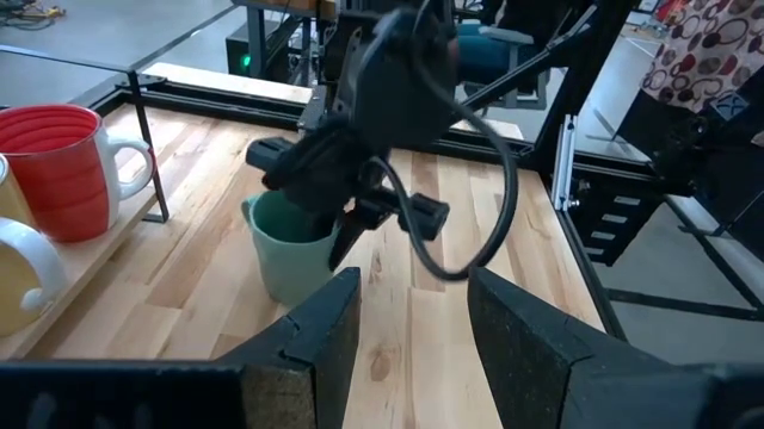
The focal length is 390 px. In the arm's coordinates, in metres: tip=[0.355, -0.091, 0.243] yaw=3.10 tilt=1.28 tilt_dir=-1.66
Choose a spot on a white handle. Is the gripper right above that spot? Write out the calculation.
White handle: at (19, 237)
Going straight down, the gripper lands: below the picture
Gap right in the picture: about -0.217 m
Gap up in the picture: about 0.101 m
Picture right, in the arm's axes = (cos(yaw), sin(yaw)) = (cos(3.10), sin(3.10)) = (-0.999, 0.042)
Picture up, in the arm's axes = (-sin(yaw), cos(yaw)) = (-0.042, -0.999)
Move = gap right * picture right + gap up * picture up = -0.217 * (-0.999, 0.042) + 0.101 * (-0.042, -0.999) = (0.213, -0.110) m
Target = tip + move = (0.355, -0.091) + (0.213, -0.110) = (0.568, -0.201) m
Length of the move = sqrt(0.213^2 + (-0.110)^2) = 0.240 m
Lined up (within 0.02 m)? 0.240 >= 0.02, so no
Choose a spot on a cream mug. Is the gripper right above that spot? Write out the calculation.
Cream mug: at (22, 284)
Going straight down, the gripper lands: below the picture
Gap right in the picture: about -0.248 m
Gap up in the picture: about 0.114 m
Picture right, in the arm's axes = (cos(yaw), sin(yaw)) = (cos(3.10), sin(3.10)) = (-0.999, 0.042)
Picture up, in the arm's axes = (-sin(yaw), cos(yaw)) = (-0.042, -0.999)
Move = gap right * picture right + gap up * picture up = -0.248 * (-0.999, 0.042) + 0.114 * (-0.042, -0.999) = (0.243, -0.124) m
Target = tip + move = (0.355, -0.091) + (0.243, -0.124) = (0.598, -0.215) m
Length of the move = sqrt(0.243^2 + (-0.124)^2) = 0.273 m
Lined up (within 0.02 m)? 0.273 >= 0.02, so no
